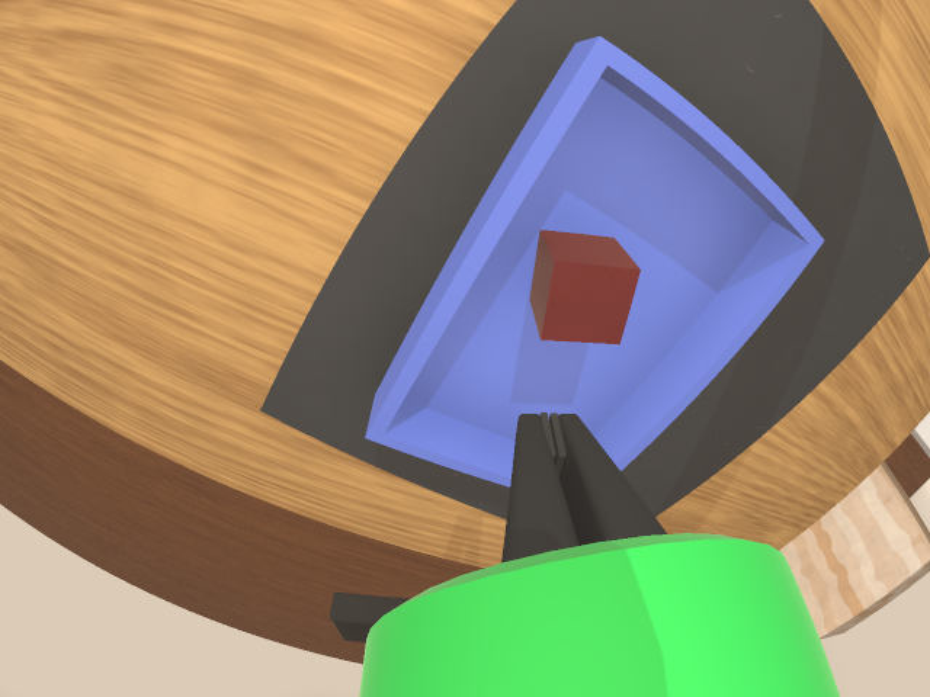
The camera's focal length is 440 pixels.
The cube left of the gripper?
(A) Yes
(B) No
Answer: B
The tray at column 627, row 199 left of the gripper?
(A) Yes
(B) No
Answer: B
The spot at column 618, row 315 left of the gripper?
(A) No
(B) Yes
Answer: A
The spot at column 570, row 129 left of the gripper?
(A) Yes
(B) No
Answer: B
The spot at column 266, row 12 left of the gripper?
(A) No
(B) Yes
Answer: B
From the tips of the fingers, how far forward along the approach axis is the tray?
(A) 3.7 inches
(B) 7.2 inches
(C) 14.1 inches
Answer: A
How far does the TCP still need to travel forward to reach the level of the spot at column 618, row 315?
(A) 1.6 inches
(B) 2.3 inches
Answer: B
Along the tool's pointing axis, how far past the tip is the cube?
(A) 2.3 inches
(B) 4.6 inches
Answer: A
